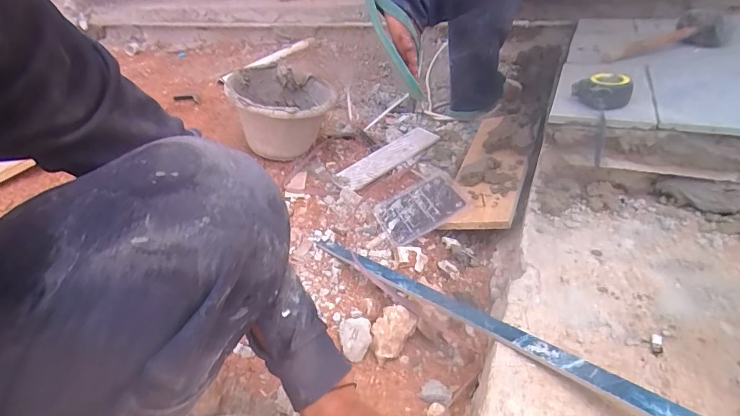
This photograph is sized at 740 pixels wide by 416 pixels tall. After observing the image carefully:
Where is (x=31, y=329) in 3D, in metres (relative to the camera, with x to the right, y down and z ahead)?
(-0.166, 0.060, 0.206)

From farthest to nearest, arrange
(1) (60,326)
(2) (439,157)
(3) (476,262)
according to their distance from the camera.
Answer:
1. (2) (439,157)
2. (3) (476,262)
3. (1) (60,326)

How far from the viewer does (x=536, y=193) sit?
71.6 centimetres

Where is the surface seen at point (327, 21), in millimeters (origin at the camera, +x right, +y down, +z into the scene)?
(-165, -717, 1611)

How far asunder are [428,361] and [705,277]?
1.245 feet

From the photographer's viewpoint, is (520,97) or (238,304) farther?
(520,97)

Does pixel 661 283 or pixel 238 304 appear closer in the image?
pixel 238 304

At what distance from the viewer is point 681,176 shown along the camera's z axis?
0.649 meters

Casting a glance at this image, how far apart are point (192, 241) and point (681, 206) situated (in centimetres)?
73.0

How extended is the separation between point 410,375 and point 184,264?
0.470m

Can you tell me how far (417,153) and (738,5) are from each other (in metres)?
0.872

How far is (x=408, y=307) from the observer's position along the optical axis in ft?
2.119

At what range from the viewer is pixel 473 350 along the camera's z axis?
610 mm

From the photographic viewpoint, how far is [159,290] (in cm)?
20.4

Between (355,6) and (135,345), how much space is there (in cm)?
153.8

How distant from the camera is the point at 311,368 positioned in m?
0.339

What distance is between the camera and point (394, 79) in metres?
1.355

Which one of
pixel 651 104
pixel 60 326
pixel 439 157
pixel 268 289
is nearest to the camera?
pixel 60 326

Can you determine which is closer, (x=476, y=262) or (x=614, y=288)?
(x=614, y=288)

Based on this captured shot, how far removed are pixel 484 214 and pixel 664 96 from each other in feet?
1.120

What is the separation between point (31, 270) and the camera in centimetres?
21.0

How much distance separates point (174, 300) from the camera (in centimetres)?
20.7

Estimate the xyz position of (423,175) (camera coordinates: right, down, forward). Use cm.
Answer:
(12.2, -7.5, 95.8)
